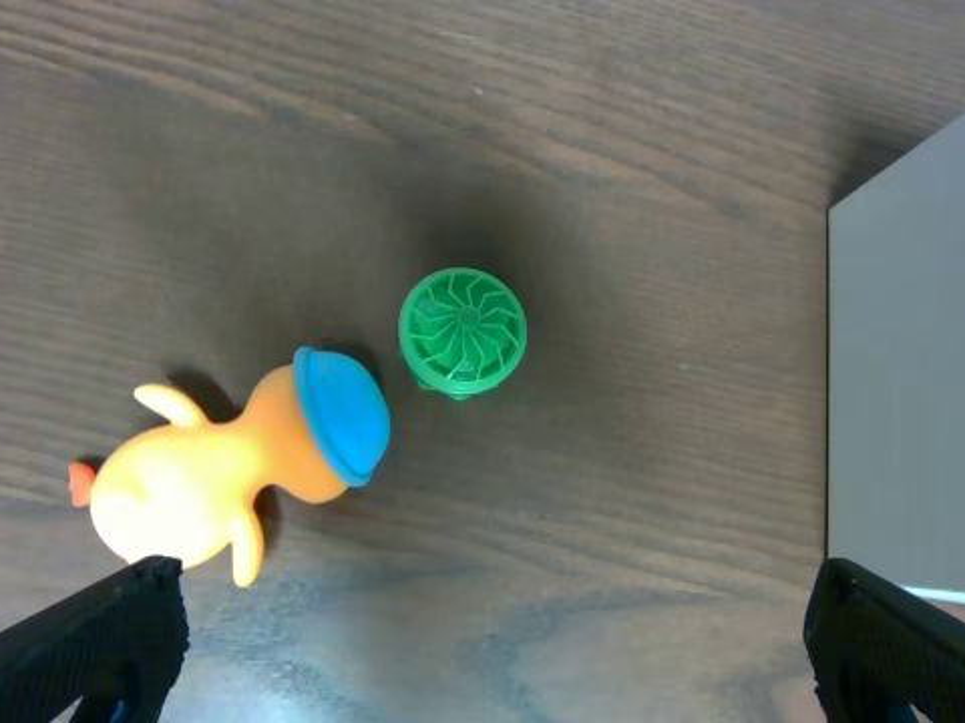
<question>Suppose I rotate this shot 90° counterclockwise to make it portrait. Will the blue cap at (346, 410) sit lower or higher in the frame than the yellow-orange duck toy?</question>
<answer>Higher</answer>
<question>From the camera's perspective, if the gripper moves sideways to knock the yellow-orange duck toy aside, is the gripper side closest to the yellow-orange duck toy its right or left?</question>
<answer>Left</answer>
